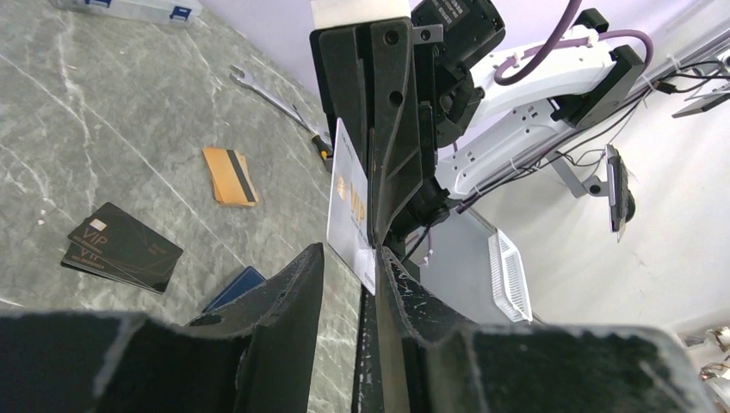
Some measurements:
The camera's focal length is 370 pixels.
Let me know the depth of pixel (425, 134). I'd estimate 24.0 centimeters.
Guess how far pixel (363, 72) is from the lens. Close to 20.9 centimeters.
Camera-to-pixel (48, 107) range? Approximately 37.4 centimeters.
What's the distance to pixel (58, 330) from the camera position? That's 3.3 centimeters.
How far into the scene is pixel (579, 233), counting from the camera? Around 139.0 centimeters.
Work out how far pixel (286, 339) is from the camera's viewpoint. Around 8.1 centimeters.
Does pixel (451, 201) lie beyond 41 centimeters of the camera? yep
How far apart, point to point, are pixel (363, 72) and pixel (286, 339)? Close to 16.7 centimeters.
